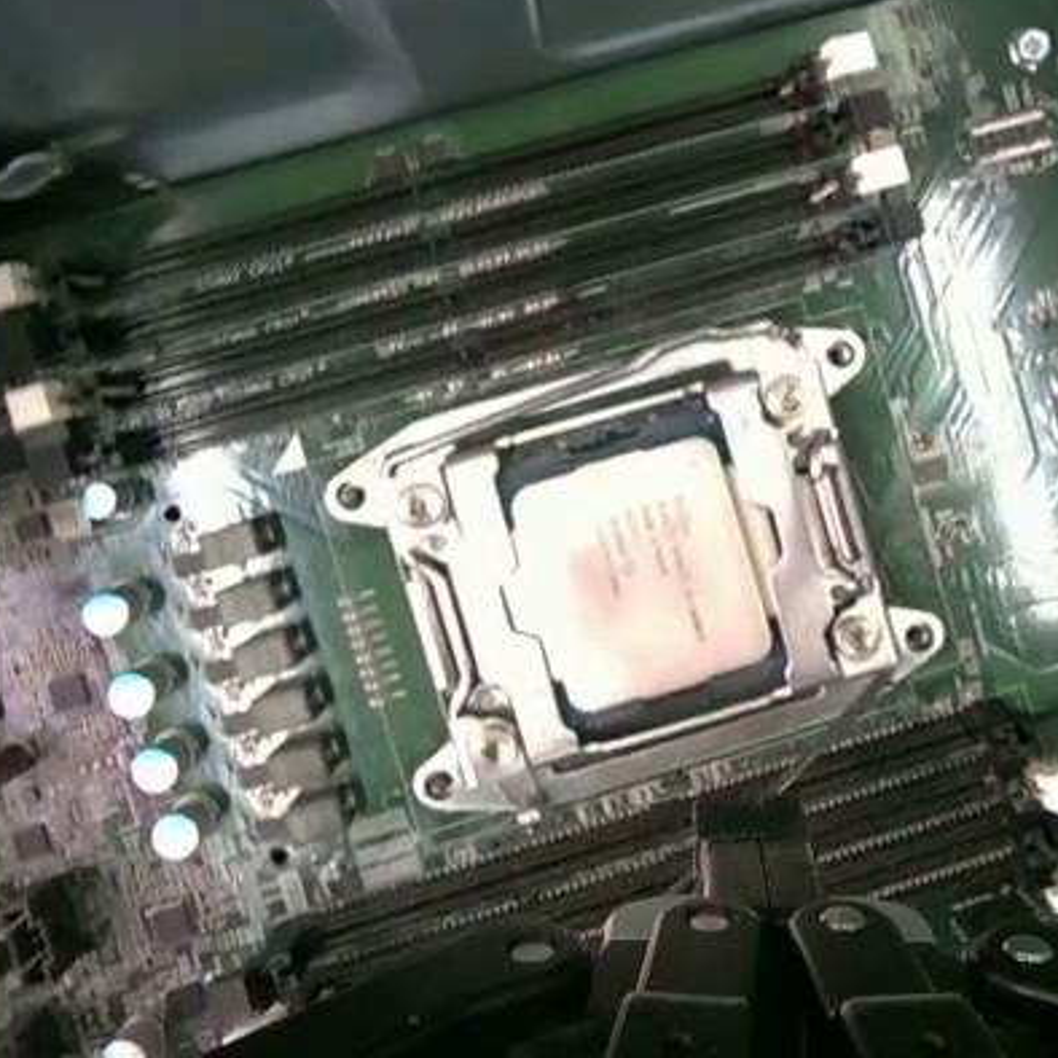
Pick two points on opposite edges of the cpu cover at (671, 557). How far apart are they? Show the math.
Actual size ≈ 8.3 cm
Edge pixels: (420, 635), (853, 501)
Apparent size = √((853 − 420)² + (635 − 501)²) = 453 px
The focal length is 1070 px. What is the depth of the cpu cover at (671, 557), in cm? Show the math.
Depth = focal length × actual size ÷ apparent size = 1070 × 8.3 ÷ 453 = 19.6 cm
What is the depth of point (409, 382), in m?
0.195
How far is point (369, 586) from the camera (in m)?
0.195
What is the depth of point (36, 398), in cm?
17.3
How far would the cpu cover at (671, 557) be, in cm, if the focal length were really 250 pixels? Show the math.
Depth = focal length × actual size ÷ apparent size = 250 × 8.3 ÷ 453 = 4.6 cm
